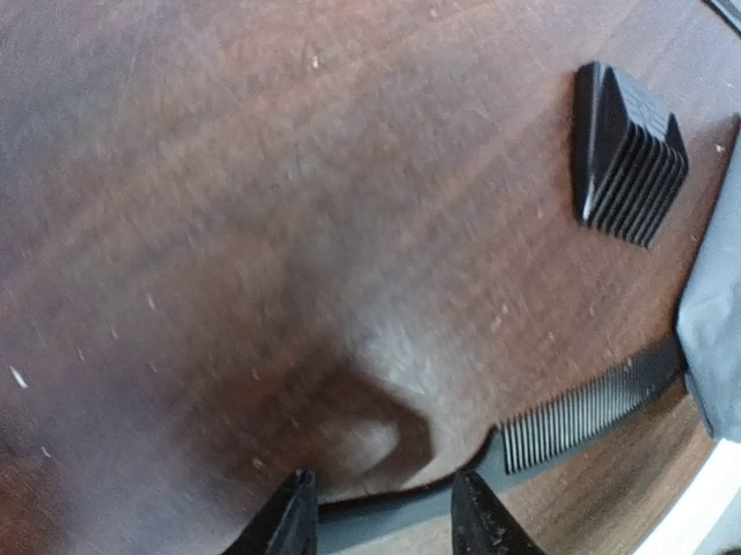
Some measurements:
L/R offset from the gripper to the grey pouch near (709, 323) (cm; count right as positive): +12.9
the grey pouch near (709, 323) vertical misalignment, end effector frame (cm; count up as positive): +2.6
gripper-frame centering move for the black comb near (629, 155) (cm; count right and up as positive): +7.1, +8.4
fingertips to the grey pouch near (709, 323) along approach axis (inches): 1.6
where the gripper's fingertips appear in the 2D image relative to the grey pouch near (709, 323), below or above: below
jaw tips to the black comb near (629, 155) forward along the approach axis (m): 0.040
